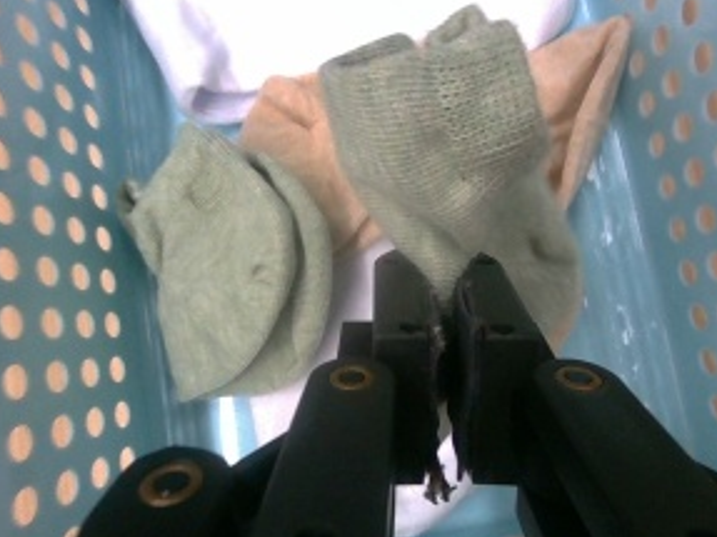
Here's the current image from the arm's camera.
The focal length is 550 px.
Prompt: Distance of the spot at (713, 138) relative to the point at (228, 270), in metres?
Response: roughly 0.149 meters

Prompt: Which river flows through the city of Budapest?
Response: The Danube flows through Budapest.

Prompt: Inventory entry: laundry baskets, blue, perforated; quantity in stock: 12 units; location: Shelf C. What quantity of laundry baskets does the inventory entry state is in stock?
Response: The entry states that 12 units are in stock.

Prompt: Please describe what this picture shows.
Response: A black gripper is holding a grey-green knit sock above a blue perforated basket that contains another grey-green sock and some peach and white fabric items.

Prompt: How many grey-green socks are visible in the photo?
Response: Two socks

